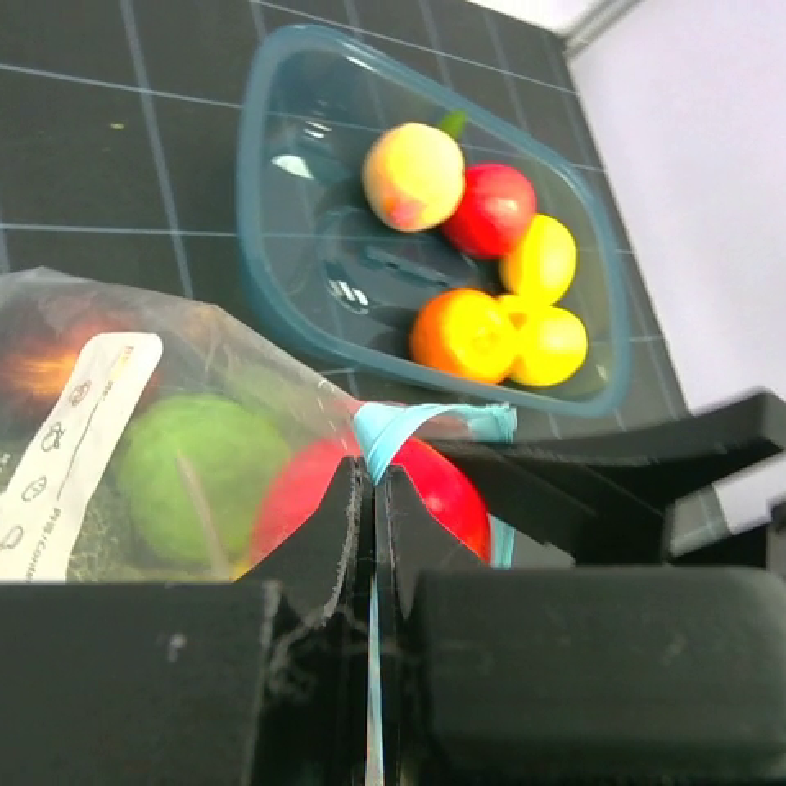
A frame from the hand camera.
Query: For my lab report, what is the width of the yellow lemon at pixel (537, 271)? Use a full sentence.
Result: Width-wise, the yellow lemon at pixel (537, 271) comes in at 0.059 m.
